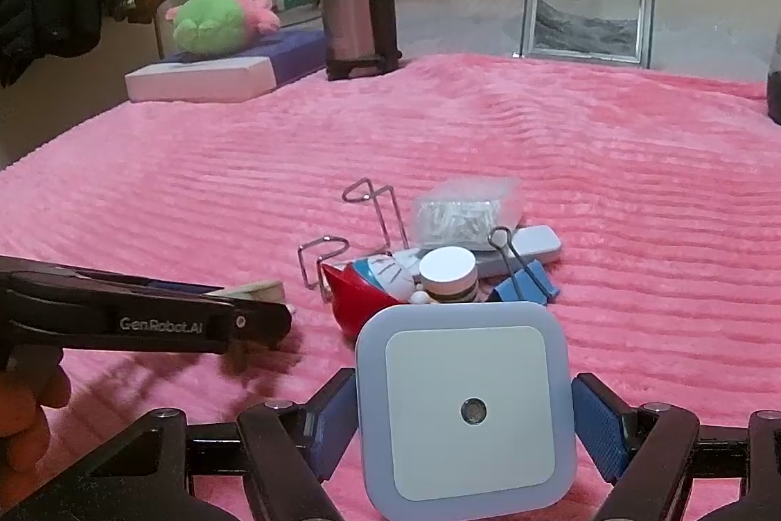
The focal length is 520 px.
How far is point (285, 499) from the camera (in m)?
0.06
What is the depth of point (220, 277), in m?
0.33
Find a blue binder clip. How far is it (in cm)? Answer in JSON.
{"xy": [524, 285], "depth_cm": 28.4}
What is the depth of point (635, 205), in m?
0.36
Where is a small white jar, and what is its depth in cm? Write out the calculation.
Pixel: (446, 275)
Opposite edges: (420, 274), (477, 274)
Size in the image = 477 - 420 = 57 px
Physical size ≈ 3.0 cm
Distance from the camera = focal length · physical size / size in the image = 520 · 3.0 / 57 = 27.4 cm
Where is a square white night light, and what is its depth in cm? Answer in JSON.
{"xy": [466, 462], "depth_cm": 11.9}
